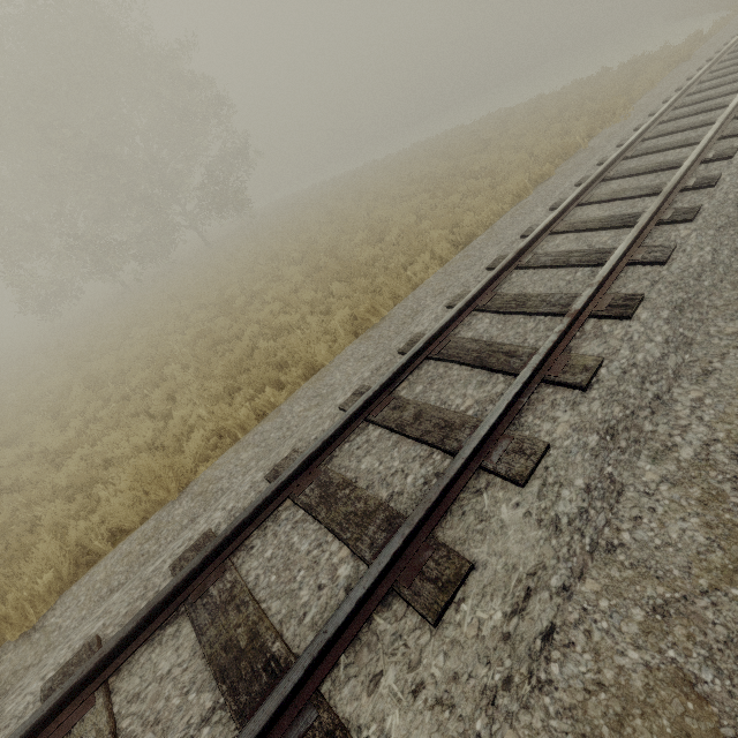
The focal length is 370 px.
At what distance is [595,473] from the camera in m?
2.90

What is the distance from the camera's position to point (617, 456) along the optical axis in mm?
2980

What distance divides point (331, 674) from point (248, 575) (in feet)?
3.99

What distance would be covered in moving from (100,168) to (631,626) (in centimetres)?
2874

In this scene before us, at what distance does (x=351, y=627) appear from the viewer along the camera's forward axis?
2.56m

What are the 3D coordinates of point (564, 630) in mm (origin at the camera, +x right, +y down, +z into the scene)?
(1215, 1623, 2293)

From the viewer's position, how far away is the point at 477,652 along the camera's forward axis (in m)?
2.27

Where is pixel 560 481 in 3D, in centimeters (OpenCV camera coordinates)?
(152, 89, 292)

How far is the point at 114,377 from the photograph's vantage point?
1191 cm

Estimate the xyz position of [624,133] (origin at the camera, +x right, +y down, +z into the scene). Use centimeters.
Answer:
(687, -635, 993)

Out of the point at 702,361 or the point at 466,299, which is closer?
the point at 702,361

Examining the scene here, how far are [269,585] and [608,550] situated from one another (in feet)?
8.70

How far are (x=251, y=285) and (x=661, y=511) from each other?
1311cm

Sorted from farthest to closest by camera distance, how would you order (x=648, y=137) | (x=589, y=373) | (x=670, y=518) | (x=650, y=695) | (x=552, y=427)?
(x=648, y=137) > (x=589, y=373) > (x=552, y=427) > (x=670, y=518) > (x=650, y=695)

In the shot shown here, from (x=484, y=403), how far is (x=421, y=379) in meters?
0.96

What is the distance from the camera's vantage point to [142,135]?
26.0 m

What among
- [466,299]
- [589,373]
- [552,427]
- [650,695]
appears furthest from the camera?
[466,299]

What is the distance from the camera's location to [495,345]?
4527mm

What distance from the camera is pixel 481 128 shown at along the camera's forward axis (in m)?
24.5

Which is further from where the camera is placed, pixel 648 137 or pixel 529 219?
pixel 648 137

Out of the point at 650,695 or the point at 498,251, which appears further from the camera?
the point at 498,251

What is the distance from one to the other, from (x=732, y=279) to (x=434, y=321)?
3.47 m
